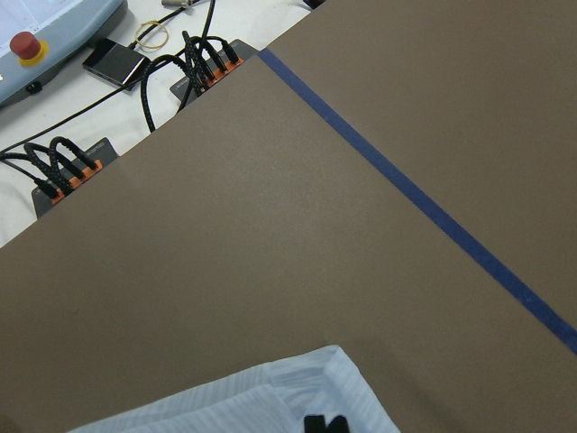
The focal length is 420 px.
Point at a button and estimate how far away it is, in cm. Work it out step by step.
Pixel: (24, 45)
Edges: (16, 54), (34, 36)
Size in the image = √((34 − 16)² + (54 − 36)²) = 25 px
Actual size ≈ 2.6 cm
Depth = focal length × actual size ÷ size in the image = 420 × 2.6 ÷ 25 = 43.7 cm
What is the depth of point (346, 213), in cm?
26.9
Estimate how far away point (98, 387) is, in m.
0.251
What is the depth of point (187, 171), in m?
0.300
